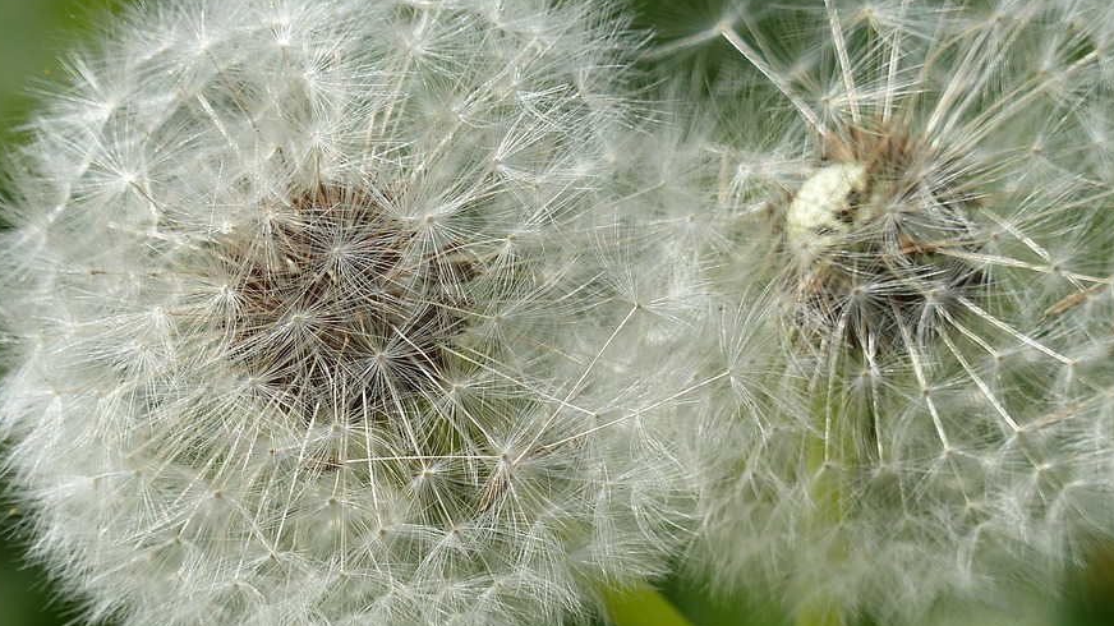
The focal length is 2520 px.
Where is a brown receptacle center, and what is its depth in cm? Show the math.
Position in the image: (344, 304)
Endpoints: (230, 258), (449, 346)
Size in pixels = √((449 - 230)² + (346 - 258)²) = 236 px
Real size ≈ 1.3 cm
Depth = focal length × real size / size in pixels = 2520 × 1.3 / 236 = 13.9 cm
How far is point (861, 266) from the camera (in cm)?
14.4
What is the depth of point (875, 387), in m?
0.145
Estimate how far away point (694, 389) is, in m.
0.142
